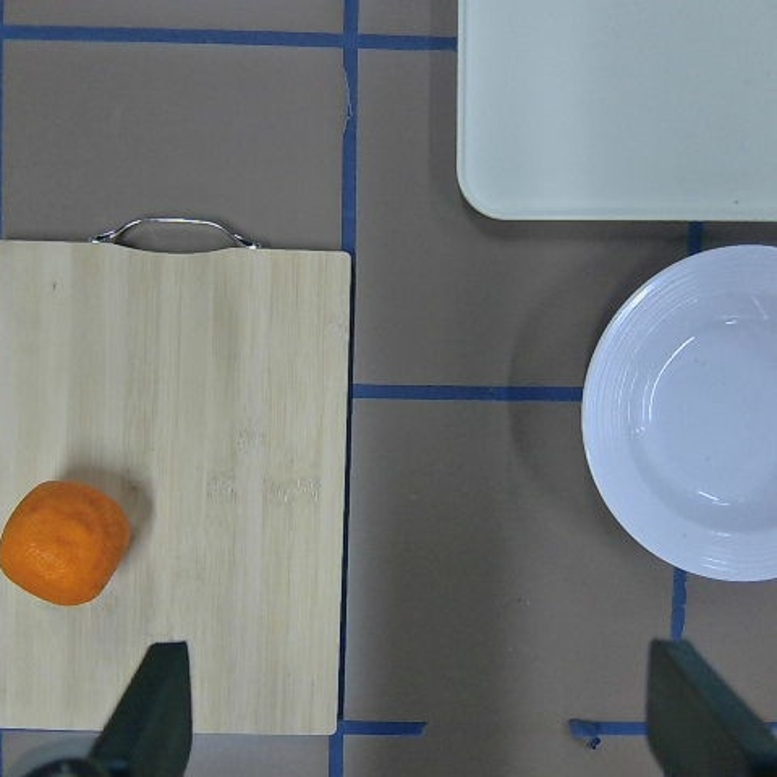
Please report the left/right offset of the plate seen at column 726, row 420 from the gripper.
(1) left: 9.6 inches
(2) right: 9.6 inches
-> 2
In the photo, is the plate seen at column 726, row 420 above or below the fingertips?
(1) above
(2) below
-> 1
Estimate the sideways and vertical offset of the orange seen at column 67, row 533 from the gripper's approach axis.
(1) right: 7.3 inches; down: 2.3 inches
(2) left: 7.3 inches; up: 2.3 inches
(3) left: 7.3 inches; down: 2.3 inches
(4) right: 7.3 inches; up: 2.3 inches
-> 3
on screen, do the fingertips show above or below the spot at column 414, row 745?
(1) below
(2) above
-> 2
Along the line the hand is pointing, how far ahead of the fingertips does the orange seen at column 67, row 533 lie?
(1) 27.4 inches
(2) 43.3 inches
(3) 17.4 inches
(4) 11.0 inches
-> 4
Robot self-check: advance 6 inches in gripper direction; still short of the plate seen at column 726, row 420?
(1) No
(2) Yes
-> 2
